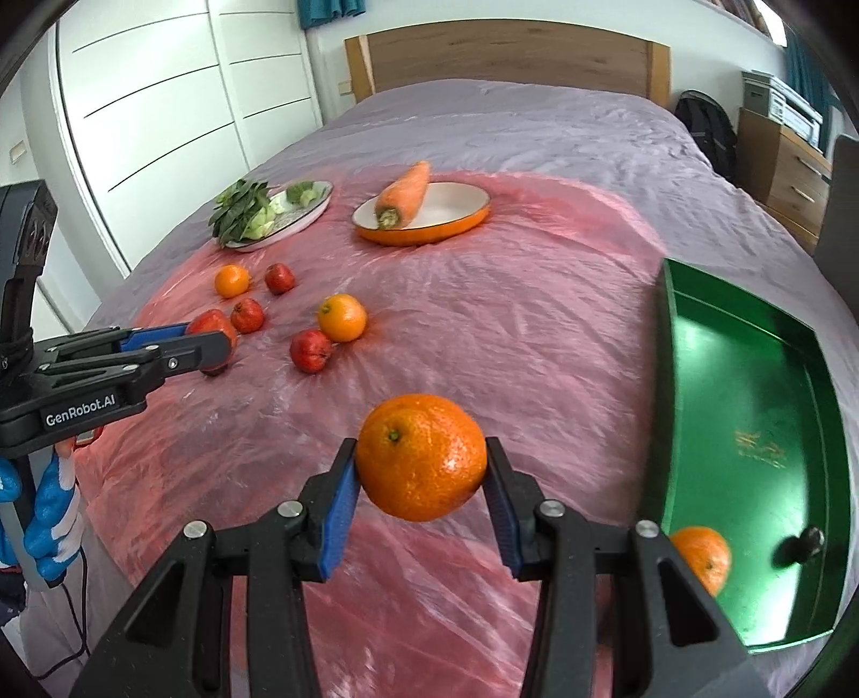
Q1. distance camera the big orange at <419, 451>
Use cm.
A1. The depth of the big orange at <419, 451> is 9.2 cm.

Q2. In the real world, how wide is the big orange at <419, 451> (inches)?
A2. Edge to edge, the big orange at <419, 451> spans 1.6 in.

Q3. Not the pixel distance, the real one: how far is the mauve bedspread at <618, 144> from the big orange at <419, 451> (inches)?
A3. The straight-line distance between the mauve bedspread at <618, 144> and the big orange at <419, 451> is 37.0 in.

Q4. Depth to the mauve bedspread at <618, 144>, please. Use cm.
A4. From where the picture was taken, the mauve bedspread at <618, 144> is about 60.8 cm away.

